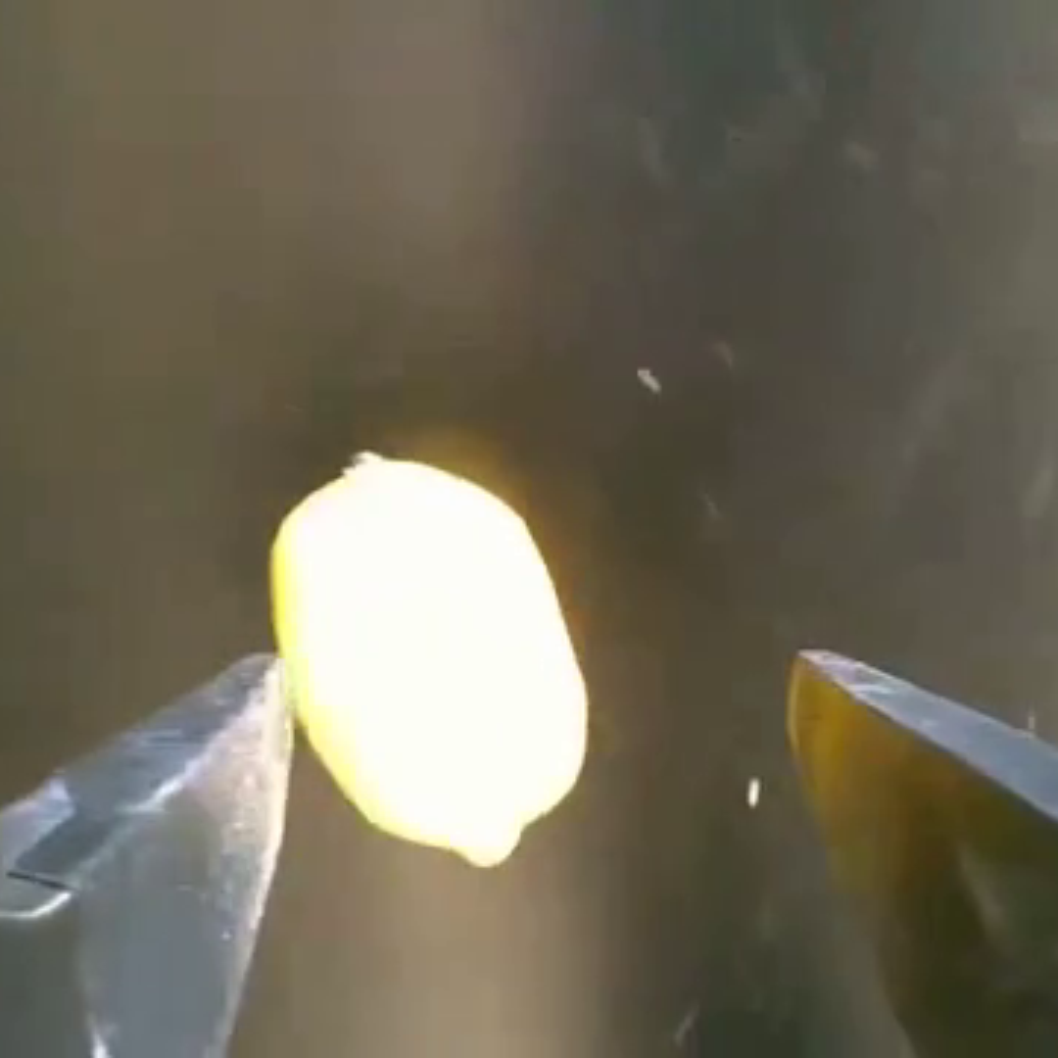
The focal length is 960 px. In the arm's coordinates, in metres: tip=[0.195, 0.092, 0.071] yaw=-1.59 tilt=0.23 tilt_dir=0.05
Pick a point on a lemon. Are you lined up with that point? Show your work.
Lemon: at (427, 653)
Going straight down, the gripper lands at: (540, 610)
Offset right in the image ≈ -0.017 m
Offset up in the image ≈ -0.005 m
Image right, in the arm's axes = (cos(yaw), sin(yaw)) = (cos(-1.59), sin(-1.59)) = (-0.019, -1.000)
Image up, in the arm's axes = (-sin(yaw), cos(yaw)) = (1.000, -0.019)
Move = offset right * image right + offset up * image up = -0.017 * (-0.019, -1.000) + (-0.005) * (1.000, -0.019) = (-0.005, 0.017) m
New position = tip + move = (0.195, 0.092) + (-0.005, 0.017) = (0.190, 0.109) m
Distance to move = sqrt((-0.005)^2 + 0.017^2) = 0.018 m
Lined up (within 0.02 m)? 0.018 < 0.02, so yes
